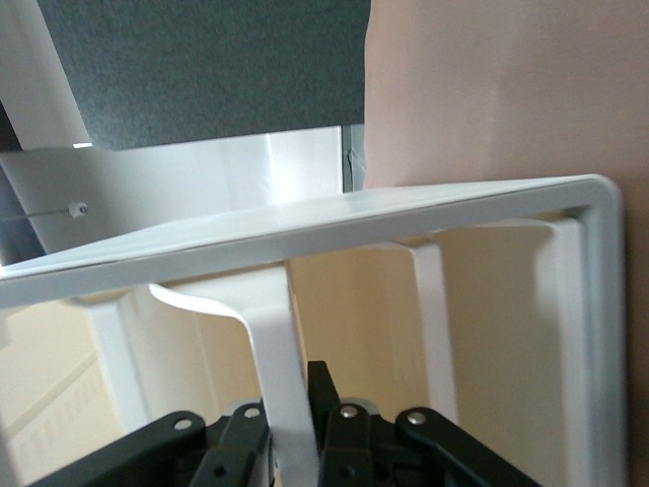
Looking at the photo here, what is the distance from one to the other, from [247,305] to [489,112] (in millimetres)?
231

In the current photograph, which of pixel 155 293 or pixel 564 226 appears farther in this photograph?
pixel 564 226

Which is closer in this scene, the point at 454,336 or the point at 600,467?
the point at 600,467

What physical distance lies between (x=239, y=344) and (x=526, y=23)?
0.809 ft

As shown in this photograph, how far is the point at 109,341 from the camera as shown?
0.15 m

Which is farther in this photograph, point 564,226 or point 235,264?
point 564,226

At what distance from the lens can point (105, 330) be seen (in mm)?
154

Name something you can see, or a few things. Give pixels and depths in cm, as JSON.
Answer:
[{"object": "thin white handle", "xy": [280, 385], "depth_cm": 11.6}]

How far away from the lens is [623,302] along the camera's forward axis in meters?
0.18

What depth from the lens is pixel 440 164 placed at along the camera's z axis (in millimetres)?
359

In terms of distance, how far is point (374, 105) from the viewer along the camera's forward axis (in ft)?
1.75

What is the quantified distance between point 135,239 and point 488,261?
213mm

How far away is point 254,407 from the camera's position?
124 millimetres

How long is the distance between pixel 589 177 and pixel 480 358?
0.528 feet

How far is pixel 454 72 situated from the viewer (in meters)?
0.31

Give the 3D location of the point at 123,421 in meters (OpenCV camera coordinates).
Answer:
(-0.084, 0.072, 0.161)

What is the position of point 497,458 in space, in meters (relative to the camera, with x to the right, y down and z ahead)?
(0.043, 0.054, 0.099)

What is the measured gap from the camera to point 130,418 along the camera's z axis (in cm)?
16.0
